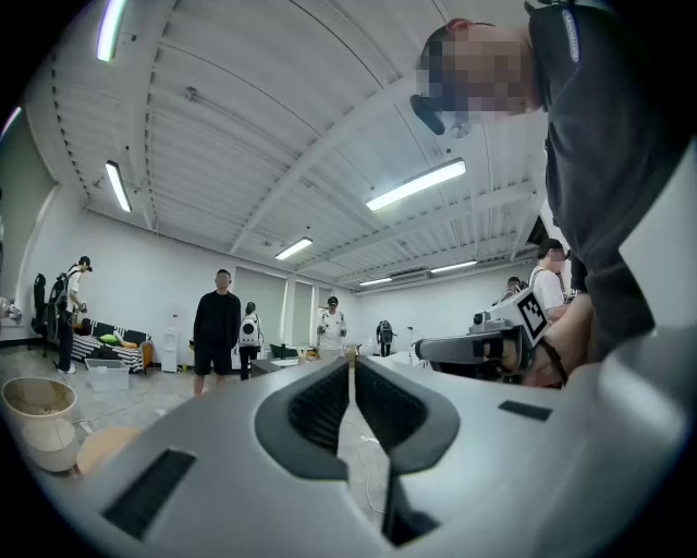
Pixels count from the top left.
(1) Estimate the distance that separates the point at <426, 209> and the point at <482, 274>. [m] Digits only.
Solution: 3.444
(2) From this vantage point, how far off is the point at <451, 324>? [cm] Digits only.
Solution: 451.2
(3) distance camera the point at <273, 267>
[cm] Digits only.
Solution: 459.7
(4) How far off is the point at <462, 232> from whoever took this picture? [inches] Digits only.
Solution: 118.1
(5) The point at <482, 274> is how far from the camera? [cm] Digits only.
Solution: 415.8
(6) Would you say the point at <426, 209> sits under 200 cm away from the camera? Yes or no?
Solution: no
